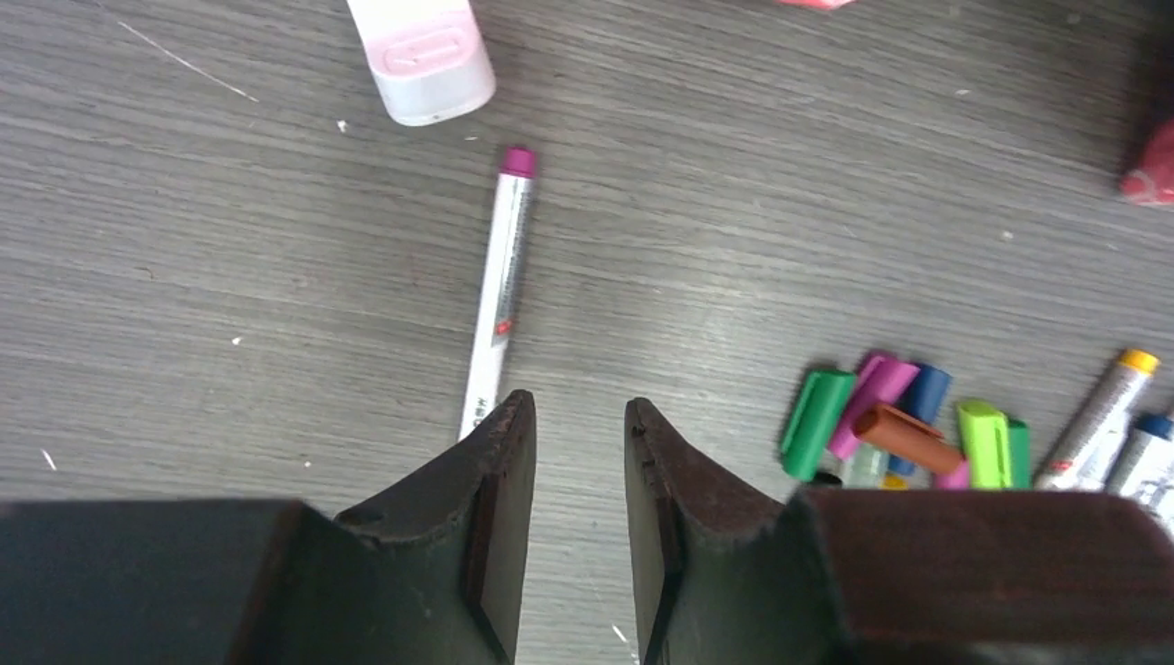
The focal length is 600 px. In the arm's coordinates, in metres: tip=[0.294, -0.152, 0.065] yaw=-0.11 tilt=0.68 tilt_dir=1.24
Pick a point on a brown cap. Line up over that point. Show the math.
Brown cap: pixel (886, 428)
Spot straight below the gripper: (552, 358)
Error right in the image: about 0.108 m
Error up in the image: about -0.023 m
Image right, in the arm's axes = (cos(yaw), sin(yaw)) = (cos(-0.11), sin(-0.11)) = (0.994, -0.110)
Image up, in the arm's axes = (-sin(yaw), cos(yaw)) = (0.110, 0.994)
Move = error right * image right + error up * image up = 0.108 * (0.994, -0.110) + (-0.023) * (0.110, 0.994) = (0.105, -0.035) m
New position = tip + move = (0.294, -0.152) + (0.105, -0.035) = (0.399, -0.187) m
Distance to move = sqrt(0.105^2 + (-0.035)^2) = 0.111 m
Already lined up (within 0.02 m)? 0.111 >= 0.02, so no
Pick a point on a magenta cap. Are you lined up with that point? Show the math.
Magenta cap: pixel (886, 374)
Spot straight below the gripper: (552, 358)
Error right in the image: about 0.116 m
Error up in the image: about -0.008 m
Image right, in the arm's axes = (cos(yaw), sin(yaw)) = (cos(-0.11), sin(-0.11)) = (0.994, -0.110)
Image up, in the arm's axes = (-sin(yaw), cos(yaw)) = (0.110, 0.994)
Move = error right * image right + error up * image up = 0.116 * (0.994, -0.110) + (-0.008) * (0.110, 0.994) = (0.114, -0.021) m
New position = tip + move = (0.294, -0.152) + (0.114, -0.021) = (0.408, -0.173) m
Distance to move = sqrt(0.114^2 + (-0.021)^2) = 0.116 m
Lined up (within 0.02 m)? 0.116 >= 0.02, so no
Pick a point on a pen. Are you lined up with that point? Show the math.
Pen: pixel (1086, 449)
Spot straight below the gripper: (552, 358)
Error right in the image: about 0.206 m
Error up in the image: about -0.044 m
Image right, in the arm's axes = (cos(yaw), sin(yaw)) = (cos(-0.11), sin(-0.11)) = (0.994, -0.110)
Image up, in the arm's axes = (-sin(yaw), cos(yaw)) = (0.110, 0.994)
Move = error right * image right + error up * image up = 0.206 * (0.994, -0.110) + (-0.044) * (0.110, 0.994) = (0.200, -0.066) m
New position = tip + move = (0.294, -0.152) + (0.200, -0.066) = (0.494, -0.218) m
Distance to move = sqrt(0.200^2 + (-0.066)^2) = 0.211 m
Lined up (within 0.02 m)? 0.211 >= 0.02, so no
